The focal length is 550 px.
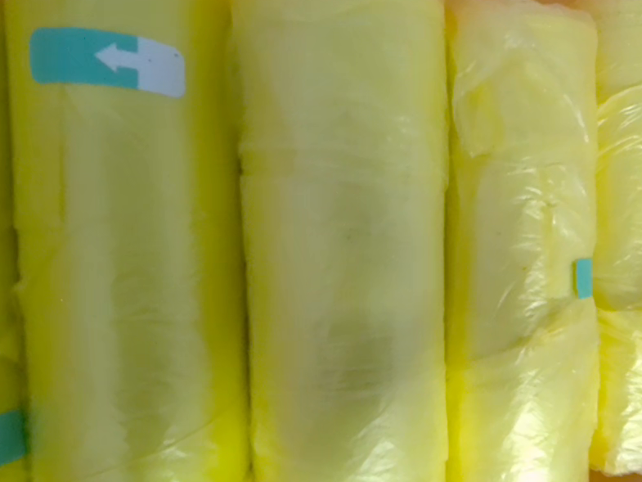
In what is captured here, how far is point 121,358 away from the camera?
124mm

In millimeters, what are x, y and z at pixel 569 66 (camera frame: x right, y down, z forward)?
(63, -42, 133)

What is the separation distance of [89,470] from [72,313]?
3.0 centimetres

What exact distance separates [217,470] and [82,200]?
0.195 ft

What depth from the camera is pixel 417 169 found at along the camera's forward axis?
0.413ft

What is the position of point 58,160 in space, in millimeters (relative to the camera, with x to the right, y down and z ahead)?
(-49, -14, 126)

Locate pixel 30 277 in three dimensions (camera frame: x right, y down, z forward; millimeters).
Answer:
(-56, 8, 129)

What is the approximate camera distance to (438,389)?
5.13 inches

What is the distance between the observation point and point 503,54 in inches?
5.07

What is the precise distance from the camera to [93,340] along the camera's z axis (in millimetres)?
124

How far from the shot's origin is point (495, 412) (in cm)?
13.2

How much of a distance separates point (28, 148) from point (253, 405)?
0.216ft

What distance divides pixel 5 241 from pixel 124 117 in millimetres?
35

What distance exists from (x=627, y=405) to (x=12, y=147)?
0.527ft

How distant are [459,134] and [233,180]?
0.175 ft

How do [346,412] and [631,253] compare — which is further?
[631,253]

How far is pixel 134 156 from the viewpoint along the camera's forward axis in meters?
0.126

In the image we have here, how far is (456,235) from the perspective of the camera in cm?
13.5

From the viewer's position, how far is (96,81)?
126mm
